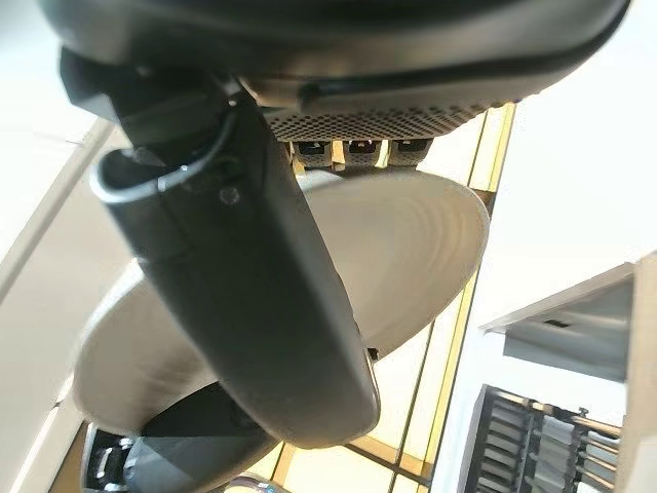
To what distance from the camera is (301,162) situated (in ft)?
0.361

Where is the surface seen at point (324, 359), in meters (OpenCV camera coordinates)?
(0.000, 0.024, 0.072)

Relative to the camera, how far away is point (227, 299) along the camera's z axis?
6.2 cm

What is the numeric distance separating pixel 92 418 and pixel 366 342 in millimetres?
165

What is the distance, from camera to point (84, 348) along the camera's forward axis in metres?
0.121

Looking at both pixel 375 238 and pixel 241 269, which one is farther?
pixel 375 238

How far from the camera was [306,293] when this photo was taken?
2.54 inches

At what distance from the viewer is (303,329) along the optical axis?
2.62 inches

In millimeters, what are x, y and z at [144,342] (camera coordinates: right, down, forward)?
(-77, 36, 131)

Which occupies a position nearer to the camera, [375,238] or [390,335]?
[375,238]

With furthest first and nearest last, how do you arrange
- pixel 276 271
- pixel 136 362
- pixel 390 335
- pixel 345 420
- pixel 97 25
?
pixel 390 335, pixel 136 362, pixel 345 420, pixel 276 271, pixel 97 25

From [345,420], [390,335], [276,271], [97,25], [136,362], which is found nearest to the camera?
[97,25]

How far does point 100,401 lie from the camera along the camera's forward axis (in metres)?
0.138

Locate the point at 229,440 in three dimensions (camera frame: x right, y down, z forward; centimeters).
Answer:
(-4.4, 8.3, 14.0)

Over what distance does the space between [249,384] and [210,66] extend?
0.212 ft

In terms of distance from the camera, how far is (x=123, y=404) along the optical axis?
147 mm

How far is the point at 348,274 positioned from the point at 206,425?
0.330 feet

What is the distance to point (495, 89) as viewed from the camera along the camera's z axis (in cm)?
5.6

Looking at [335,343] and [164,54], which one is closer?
[164,54]

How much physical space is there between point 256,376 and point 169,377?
0.106m

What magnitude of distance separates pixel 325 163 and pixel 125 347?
111 millimetres

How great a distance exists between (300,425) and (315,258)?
49 millimetres

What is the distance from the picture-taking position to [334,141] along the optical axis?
3.87 inches
